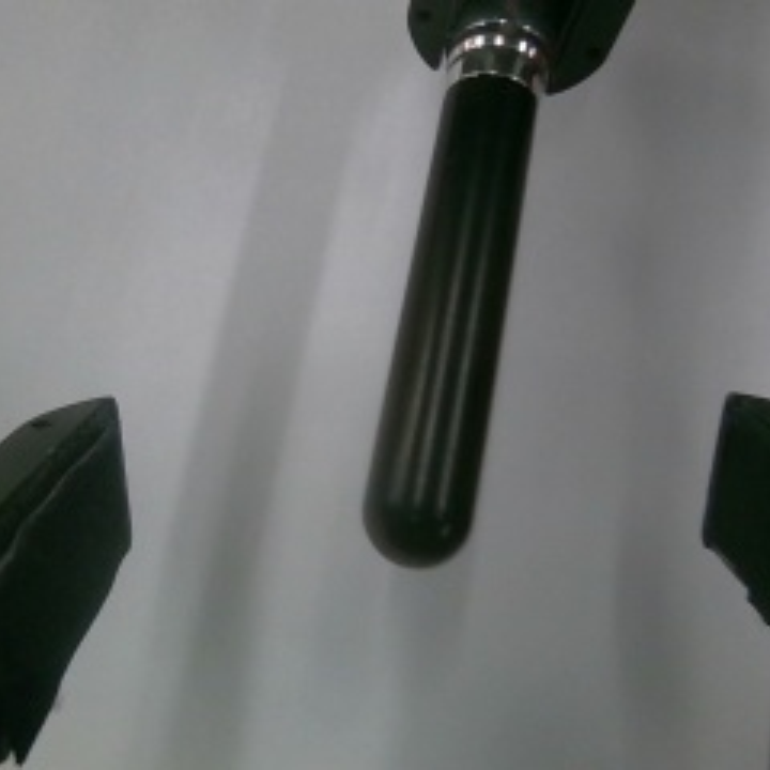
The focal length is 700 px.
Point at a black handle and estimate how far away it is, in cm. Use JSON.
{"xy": [434, 425], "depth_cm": 10.0}
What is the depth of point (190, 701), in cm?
14.5
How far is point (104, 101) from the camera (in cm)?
17.4
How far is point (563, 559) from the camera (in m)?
0.159
